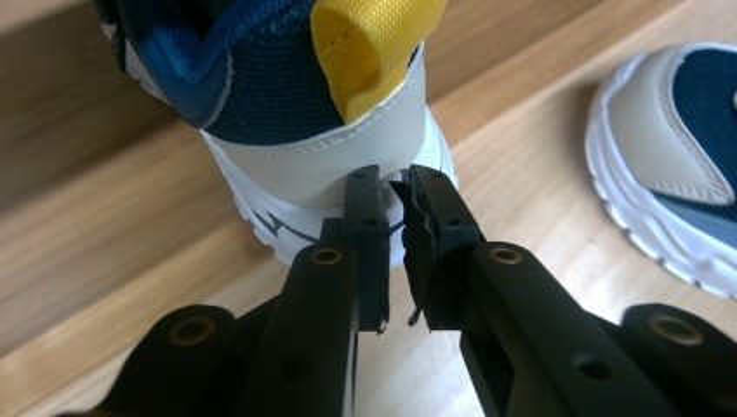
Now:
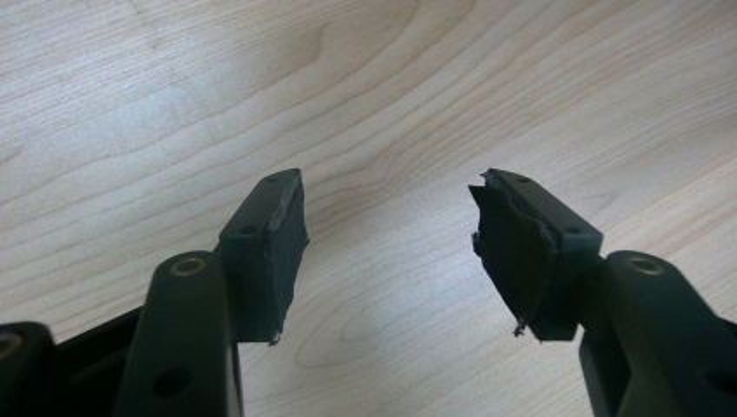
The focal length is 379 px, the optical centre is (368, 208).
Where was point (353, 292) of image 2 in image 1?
out of view
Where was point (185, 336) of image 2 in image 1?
on the gripper
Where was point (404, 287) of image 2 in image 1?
out of view
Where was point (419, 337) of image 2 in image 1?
out of view
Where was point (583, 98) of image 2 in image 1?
out of view
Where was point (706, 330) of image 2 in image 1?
on the gripper
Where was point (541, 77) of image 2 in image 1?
out of view
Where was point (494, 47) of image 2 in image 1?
out of view
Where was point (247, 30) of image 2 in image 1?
out of view
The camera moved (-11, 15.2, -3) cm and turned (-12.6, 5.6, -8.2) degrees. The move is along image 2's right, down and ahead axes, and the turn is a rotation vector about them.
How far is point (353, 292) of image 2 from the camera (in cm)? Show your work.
Match in image 1: out of view, so can't triangulate
Depth by eye ≈ 16.8 cm
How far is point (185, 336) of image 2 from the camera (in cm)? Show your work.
Match in image 1: it moves with the camera, so can't triangulate
Depth by eye ≈ 5.8 cm
